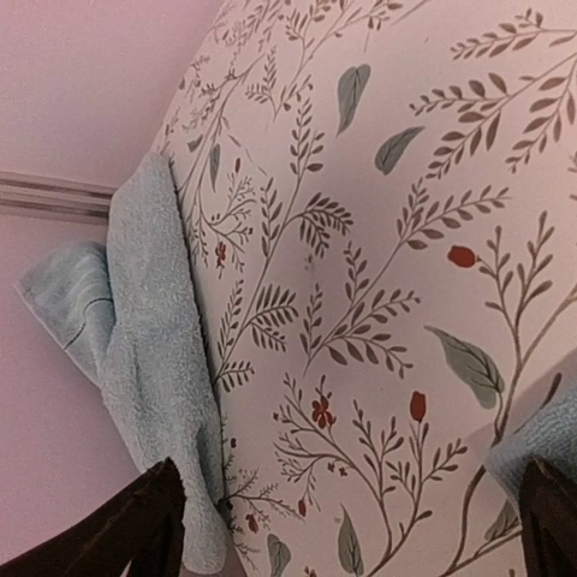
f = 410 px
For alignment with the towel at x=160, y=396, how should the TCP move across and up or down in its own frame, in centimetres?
Move 10.9cm left and 6.2cm down.

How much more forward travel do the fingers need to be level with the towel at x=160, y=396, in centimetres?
The towel at x=160, y=396 is 10.0cm ahead.

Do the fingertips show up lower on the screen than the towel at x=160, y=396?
Yes.

